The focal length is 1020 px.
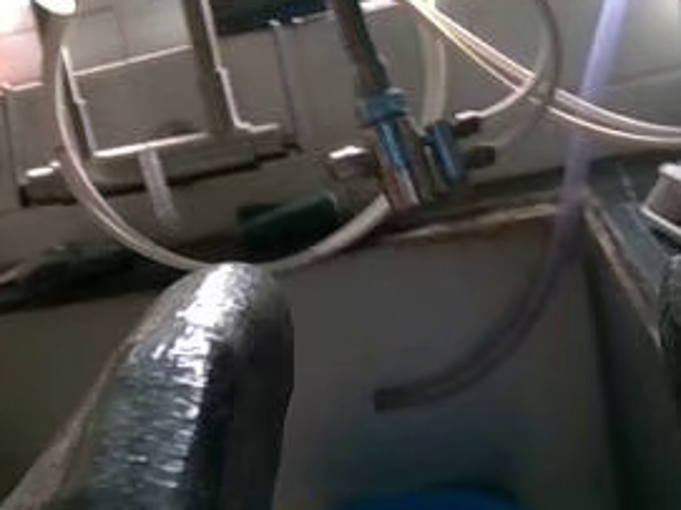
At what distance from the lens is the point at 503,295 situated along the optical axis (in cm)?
60.8

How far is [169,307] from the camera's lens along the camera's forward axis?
3.42 inches

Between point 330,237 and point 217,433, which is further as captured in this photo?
point 330,237

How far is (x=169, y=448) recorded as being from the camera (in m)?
0.064

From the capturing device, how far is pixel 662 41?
596 mm

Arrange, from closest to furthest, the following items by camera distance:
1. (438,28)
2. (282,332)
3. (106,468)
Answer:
(106,468)
(282,332)
(438,28)

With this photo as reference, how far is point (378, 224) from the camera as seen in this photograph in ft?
1.999

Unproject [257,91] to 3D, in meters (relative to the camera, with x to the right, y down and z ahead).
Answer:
(-0.051, -0.100, 0.618)

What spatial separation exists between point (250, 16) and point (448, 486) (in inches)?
12.69

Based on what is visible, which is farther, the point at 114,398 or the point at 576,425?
the point at 576,425

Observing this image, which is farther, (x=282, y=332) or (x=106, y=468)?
(x=282, y=332)

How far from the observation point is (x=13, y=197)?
70.1 centimetres

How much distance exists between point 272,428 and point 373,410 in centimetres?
55.3

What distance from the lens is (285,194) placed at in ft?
2.123

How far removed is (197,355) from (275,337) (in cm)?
2.0

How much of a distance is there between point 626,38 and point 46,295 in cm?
39.4

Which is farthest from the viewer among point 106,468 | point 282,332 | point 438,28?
point 438,28

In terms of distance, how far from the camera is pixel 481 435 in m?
0.633

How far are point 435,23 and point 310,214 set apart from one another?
0.138m

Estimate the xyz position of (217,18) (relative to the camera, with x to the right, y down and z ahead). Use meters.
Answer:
(-0.076, -0.146, 0.623)

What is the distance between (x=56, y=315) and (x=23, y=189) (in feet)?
0.274

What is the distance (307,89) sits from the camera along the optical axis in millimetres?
616

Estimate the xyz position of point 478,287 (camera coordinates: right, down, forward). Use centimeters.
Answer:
(8.3, 2.0, 60.7)
